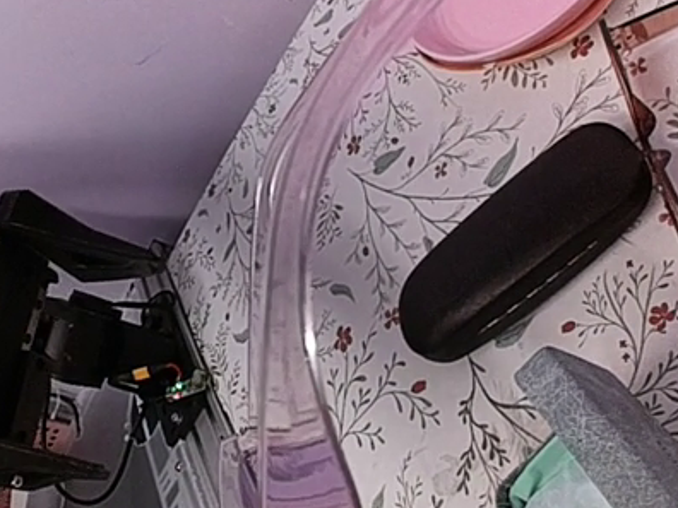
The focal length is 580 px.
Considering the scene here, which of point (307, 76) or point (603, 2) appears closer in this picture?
point (603, 2)

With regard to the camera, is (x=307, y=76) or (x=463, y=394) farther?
(x=307, y=76)

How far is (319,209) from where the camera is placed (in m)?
0.484

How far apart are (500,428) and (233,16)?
1.928 ft

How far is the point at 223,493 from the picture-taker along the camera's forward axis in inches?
17.43

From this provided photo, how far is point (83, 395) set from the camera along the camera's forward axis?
2.619 feet

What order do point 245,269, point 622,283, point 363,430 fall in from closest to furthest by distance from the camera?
point 622,283 → point 363,430 → point 245,269

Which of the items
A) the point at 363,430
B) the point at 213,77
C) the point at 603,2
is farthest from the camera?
the point at 213,77

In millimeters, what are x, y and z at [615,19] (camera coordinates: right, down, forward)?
(168, -140, 306)

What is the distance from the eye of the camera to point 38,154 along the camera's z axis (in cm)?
64.6

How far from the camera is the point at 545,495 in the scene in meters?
0.245

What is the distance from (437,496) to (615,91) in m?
0.245

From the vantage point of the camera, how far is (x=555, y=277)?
0.269m

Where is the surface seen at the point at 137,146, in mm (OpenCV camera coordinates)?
(-254, -137, 701)

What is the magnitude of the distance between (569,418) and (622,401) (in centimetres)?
3.5

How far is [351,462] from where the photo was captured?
0.353 meters

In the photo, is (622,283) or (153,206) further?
(153,206)

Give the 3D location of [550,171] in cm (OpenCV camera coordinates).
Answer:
(10.5, -4.0, 27.6)

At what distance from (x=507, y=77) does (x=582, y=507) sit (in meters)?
0.265

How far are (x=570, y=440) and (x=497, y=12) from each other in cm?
29.9

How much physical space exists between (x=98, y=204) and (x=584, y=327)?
24.74 inches

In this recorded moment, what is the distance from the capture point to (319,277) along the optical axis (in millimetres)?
449

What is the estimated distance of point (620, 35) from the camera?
11.75 inches
